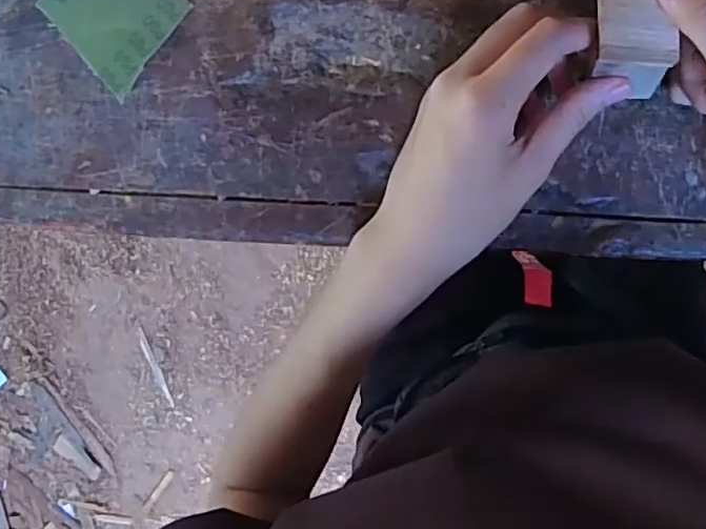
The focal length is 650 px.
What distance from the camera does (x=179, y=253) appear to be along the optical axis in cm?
131.1

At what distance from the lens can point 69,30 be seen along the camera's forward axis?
0.348m

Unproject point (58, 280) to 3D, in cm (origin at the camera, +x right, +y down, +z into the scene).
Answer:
(-68.3, 4.7, 137.6)

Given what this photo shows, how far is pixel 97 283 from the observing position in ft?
4.433

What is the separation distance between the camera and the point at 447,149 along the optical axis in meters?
0.255

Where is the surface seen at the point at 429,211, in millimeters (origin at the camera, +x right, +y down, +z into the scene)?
(32, -22, 269)

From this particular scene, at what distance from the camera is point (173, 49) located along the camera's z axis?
335 millimetres

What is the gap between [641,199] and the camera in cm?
29.5

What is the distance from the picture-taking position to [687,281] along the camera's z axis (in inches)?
20.20

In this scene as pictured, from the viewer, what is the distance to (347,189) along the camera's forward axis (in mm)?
328

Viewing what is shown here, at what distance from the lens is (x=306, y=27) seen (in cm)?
32.6
